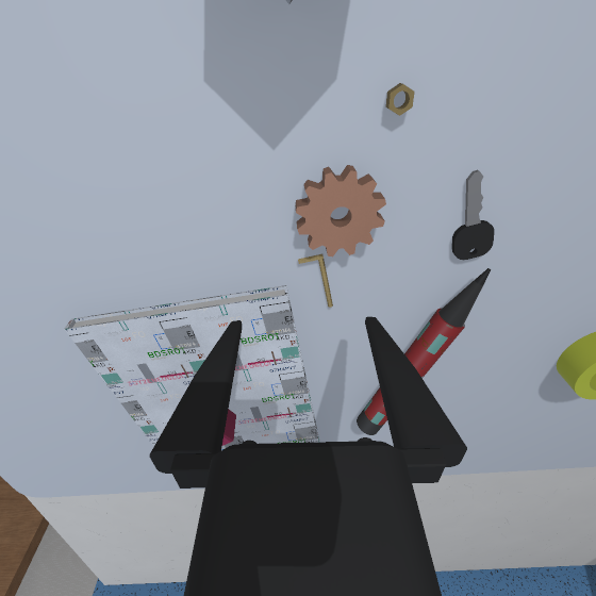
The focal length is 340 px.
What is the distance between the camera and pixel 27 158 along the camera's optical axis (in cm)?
14.7

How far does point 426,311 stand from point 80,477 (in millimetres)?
328

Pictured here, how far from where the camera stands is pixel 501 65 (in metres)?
0.135

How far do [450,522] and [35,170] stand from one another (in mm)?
512

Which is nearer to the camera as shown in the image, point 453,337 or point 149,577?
point 453,337

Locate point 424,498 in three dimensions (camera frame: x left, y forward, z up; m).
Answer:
(-0.136, 0.368, -0.216)

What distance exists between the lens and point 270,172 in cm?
15.6

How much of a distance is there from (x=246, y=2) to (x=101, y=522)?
1.511 ft

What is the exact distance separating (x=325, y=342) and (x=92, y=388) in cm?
16.5

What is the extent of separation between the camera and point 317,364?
0.233m

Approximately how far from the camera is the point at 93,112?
13.8 centimetres

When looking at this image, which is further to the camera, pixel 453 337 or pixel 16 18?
pixel 453 337

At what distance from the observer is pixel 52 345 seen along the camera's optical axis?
211mm

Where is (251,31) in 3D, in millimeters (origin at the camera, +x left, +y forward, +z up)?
(17, 125, 98)

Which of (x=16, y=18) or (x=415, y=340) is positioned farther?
(x=415, y=340)

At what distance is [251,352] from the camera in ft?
0.688

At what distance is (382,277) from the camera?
0.193 meters
